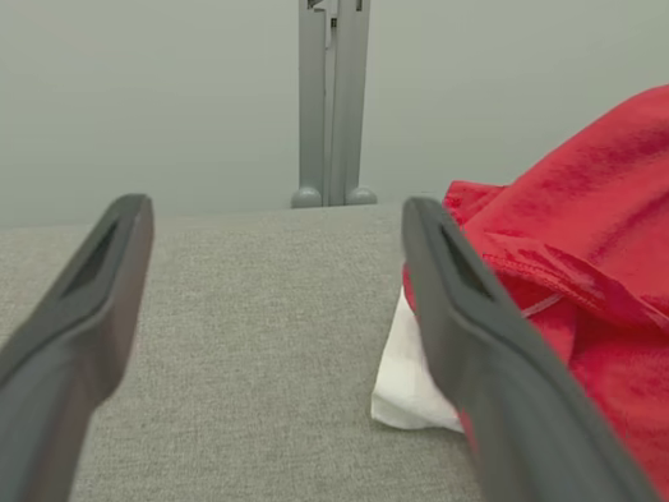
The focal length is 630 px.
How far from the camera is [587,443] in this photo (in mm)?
72

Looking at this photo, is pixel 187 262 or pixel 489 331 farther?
pixel 187 262

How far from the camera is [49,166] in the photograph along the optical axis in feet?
2.35

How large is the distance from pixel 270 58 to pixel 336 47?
3.09 inches

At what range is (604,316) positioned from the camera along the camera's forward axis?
0.27 m

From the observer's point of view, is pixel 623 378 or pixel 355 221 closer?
pixel 623 378

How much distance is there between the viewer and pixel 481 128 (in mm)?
805

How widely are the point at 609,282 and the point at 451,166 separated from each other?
0.57m

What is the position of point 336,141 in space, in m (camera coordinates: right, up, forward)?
(0.003, 0.139, 0.775)

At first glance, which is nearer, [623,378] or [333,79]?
[623,378]

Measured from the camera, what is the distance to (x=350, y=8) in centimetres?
69.3

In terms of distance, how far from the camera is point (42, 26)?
63.4 centimetres

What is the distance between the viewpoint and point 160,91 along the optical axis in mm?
702

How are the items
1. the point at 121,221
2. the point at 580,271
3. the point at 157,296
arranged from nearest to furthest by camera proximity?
the point at 121,221 < the point at 580,271 < the point at 157,296

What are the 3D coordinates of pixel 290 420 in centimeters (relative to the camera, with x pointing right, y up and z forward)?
(-2.0, -7.5, 28.8)

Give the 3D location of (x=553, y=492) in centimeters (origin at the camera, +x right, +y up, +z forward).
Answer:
(2.2, -2.4, 6.9)

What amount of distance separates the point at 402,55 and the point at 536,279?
0.53 m

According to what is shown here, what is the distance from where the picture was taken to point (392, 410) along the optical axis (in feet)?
0.93

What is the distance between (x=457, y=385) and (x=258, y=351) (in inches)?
9.57

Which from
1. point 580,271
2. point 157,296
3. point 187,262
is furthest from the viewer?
point 187,262

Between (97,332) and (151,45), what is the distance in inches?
26.38

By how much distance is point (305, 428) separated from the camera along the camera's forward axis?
0.934 ft

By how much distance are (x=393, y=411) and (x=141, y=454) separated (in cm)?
11.0
